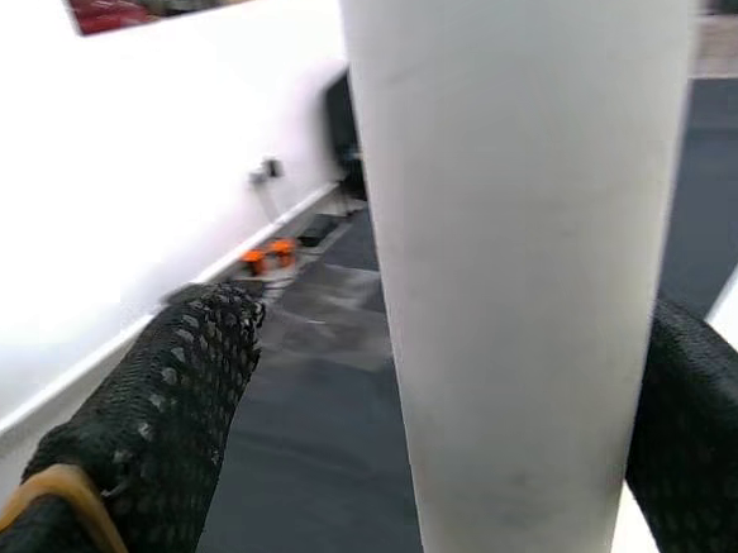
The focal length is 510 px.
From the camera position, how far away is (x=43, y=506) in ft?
0.17

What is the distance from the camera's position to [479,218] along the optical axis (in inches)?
2.15

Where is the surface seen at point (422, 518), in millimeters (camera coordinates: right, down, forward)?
(9, 42, 88)

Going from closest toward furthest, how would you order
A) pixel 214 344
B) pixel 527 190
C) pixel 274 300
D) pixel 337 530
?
pixel 527 190 < pixel 214 344 < pixel 337 530 < pixel 274 300

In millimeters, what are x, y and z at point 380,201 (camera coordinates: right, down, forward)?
(1, -9, 62)

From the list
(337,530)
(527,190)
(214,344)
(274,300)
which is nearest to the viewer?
(527,190)

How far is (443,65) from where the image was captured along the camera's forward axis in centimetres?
5.0

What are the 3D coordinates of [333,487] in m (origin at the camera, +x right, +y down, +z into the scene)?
(-0.017, 0.102, 0.248)

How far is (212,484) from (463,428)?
0.117 ft

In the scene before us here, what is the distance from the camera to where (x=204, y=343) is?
7.5 cm

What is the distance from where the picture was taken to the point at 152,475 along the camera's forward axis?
0.191 feet

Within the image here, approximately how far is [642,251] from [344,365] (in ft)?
0.88

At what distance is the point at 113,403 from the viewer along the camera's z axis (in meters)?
0.06

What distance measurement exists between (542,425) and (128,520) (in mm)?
49

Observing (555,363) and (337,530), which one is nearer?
(555,363)

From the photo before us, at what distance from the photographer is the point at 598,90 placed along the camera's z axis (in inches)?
1.94

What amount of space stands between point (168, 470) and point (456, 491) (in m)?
0.04

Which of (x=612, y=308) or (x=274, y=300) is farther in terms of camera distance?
(x=274, y=300)

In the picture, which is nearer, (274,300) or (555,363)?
(555,363)

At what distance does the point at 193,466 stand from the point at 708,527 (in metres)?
0.06

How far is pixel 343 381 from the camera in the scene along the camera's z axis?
305 millimetres

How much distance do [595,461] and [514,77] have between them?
5.0 centimetres

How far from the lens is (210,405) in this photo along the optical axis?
7.1 centimetres
